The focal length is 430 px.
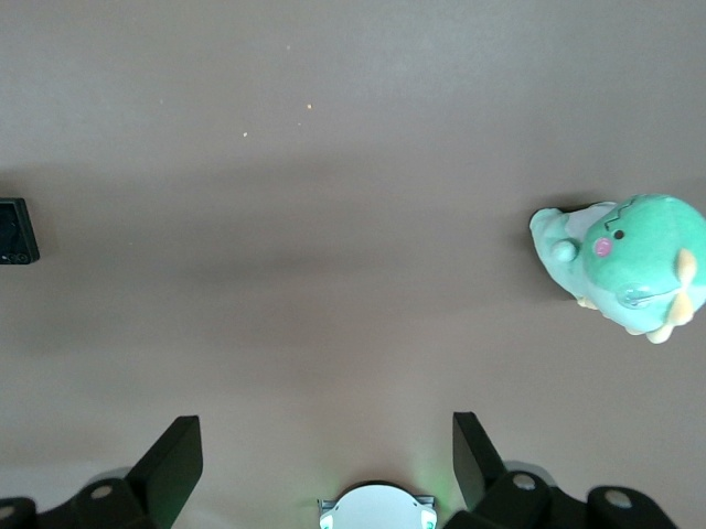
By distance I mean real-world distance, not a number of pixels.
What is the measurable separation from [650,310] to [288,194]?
38.3 centimetres

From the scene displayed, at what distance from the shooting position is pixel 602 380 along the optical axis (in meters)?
0.592

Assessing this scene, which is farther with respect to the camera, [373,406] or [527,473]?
[373,406]

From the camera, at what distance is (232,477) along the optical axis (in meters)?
0.678

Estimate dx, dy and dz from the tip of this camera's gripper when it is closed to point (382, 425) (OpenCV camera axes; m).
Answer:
(0.050, 0.177, 0.467)

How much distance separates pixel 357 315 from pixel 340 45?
12.63 inches

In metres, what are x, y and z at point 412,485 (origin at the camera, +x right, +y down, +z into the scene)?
(0.089, 0.348, 0.673)

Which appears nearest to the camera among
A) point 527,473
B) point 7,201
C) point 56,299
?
point 527,473

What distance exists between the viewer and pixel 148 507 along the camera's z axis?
11.3 cm

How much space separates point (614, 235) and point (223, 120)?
41.3 centimetres

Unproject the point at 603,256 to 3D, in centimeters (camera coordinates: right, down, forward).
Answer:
(21.9, -0.9, 37.4)

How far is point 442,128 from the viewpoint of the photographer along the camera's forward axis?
476mm

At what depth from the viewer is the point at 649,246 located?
1.141ft

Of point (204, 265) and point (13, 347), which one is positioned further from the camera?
point (13, 347)

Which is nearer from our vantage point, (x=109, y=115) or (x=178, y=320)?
(x=109, y=115)

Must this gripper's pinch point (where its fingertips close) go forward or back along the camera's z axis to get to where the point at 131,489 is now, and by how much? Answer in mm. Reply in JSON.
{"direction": "back", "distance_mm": 54}

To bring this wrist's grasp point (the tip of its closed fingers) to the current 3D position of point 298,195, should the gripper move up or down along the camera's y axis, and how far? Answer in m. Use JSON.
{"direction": "up", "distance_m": 0.144}

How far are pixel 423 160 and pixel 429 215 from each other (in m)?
0.066

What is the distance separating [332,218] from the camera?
517mm

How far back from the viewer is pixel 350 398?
614 mm

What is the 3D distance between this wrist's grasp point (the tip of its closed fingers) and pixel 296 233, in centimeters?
38.0

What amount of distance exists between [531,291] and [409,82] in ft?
0.976

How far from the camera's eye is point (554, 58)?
0.447m

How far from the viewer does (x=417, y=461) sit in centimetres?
65.5

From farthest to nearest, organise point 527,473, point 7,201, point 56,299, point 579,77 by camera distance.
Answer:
point 56,299, point 7,201, point 579,77, point 527,473

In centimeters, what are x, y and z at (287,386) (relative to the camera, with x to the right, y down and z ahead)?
(-9.8, 17.2, 60.9)

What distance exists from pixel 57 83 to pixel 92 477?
1.963 feet
